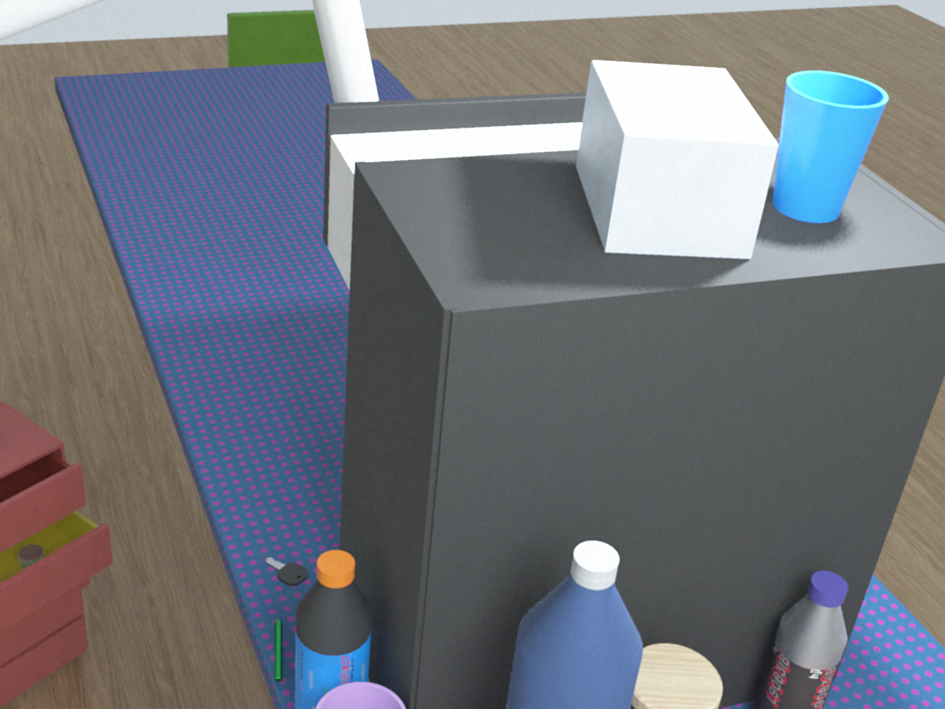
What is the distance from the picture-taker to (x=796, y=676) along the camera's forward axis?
102.1cm

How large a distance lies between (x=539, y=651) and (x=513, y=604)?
0.118 m

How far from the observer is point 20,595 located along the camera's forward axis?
6.277 ft

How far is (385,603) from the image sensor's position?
1006 mm

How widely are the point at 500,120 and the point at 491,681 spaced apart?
50.5 centimetres

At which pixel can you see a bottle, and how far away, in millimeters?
[806, 648], 1004 millimeters

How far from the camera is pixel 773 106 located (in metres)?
5.083

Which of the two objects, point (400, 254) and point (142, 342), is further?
point (142, 342)

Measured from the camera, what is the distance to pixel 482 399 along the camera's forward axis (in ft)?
2.666

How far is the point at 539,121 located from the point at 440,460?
0.434 m

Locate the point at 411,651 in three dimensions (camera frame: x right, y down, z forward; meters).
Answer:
(-0.047, 0.231, 0.940)

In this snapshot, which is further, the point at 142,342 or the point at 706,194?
the point at 142,342

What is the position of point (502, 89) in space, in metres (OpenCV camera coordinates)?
(0.121, -1.090, 4.970)

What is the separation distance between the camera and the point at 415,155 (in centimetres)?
110.7

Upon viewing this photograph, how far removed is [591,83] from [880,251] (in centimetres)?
25.1

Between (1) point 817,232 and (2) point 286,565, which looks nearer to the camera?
(1) point 817,232

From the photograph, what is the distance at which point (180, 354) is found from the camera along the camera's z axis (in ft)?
4.962

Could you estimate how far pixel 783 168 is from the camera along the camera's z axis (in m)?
0.919
